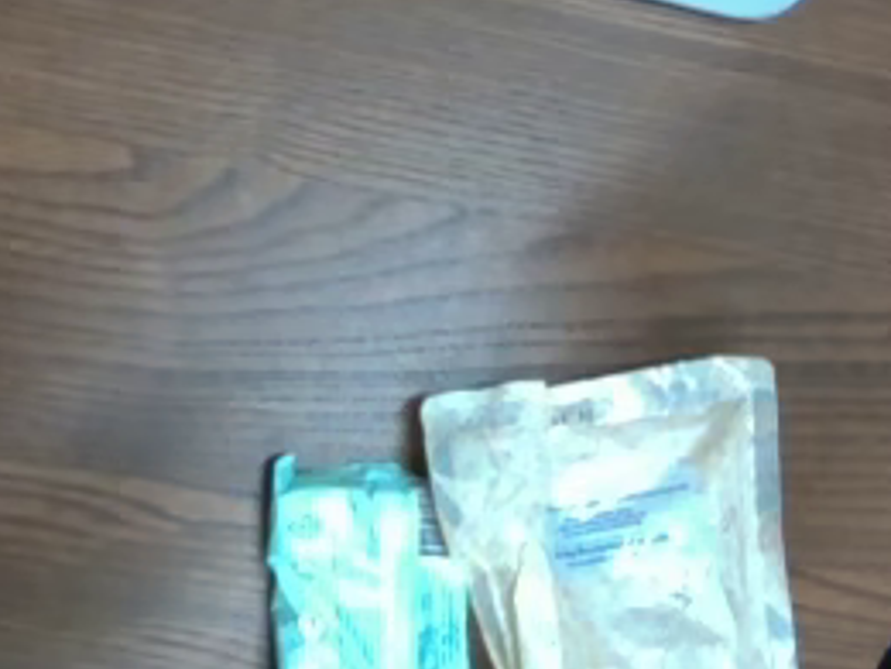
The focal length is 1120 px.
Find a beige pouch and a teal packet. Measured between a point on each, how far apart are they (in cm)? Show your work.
Beige pouch: at (608, 475), depth ≈ 42.2 cm
Teal packet: at (364, 578), depth ≈ 40.0 cm
Offset across the image ≈ 9.8 cm
Depth offset = 42.2 - 40.0 = 2.2 cm
Straight-line distance = √(offset across the image² + depth offset²) = √(9.8² + 2.2²) = 10.0 cm
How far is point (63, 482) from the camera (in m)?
0.41
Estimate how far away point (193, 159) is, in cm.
43.4
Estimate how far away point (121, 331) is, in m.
0.42
